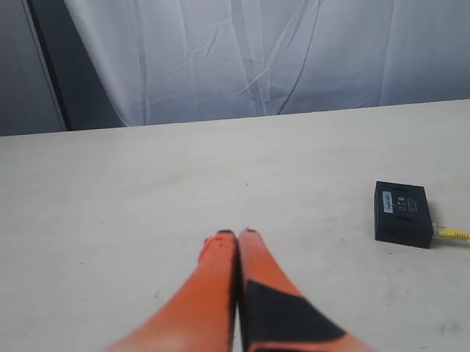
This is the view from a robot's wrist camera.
[INFO] the box at <402, 213> ahead of fingertips along the tool axis (centimetres): 25.0
[INFO] the box at <402, 213> L/R of the fingertips: right
